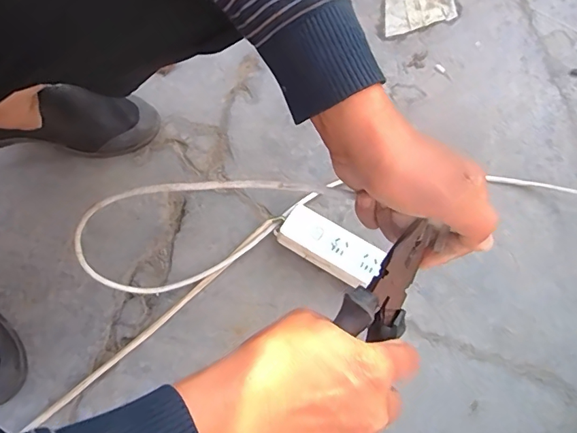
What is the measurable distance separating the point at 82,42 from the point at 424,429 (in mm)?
573

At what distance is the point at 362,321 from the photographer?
0.303 m

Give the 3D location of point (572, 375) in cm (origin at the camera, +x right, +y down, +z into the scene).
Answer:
(36.6, 20.5, 59.0)

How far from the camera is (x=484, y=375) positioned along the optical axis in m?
0.587

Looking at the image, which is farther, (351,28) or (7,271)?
(7,271)

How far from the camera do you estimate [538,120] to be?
27.28 inches

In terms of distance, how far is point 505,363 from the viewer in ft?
1.942

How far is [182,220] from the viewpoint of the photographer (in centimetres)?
63.4

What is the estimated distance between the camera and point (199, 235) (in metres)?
0.631

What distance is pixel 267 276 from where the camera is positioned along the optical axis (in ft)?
2.028

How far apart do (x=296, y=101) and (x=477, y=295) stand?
0.420 meters

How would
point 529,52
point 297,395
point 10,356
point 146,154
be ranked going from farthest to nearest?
point 529,52 > point 146,154 > point 10,356 > point 297,395

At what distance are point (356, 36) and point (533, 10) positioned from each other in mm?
621

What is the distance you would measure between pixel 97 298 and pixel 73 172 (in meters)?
0.187

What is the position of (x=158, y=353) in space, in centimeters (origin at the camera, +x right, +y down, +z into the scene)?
(-16.4, 17.2, 57.9)

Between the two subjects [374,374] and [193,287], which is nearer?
[374,374]

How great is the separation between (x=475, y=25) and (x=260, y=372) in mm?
688

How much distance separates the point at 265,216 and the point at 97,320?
0.257 m

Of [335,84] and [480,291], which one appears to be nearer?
[335,84]

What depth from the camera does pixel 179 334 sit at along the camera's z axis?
1.927 feet

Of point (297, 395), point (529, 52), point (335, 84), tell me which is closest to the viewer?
point (297, 395)

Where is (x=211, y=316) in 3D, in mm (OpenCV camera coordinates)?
(-100, 130, 596)

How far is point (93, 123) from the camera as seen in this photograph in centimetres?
60.5
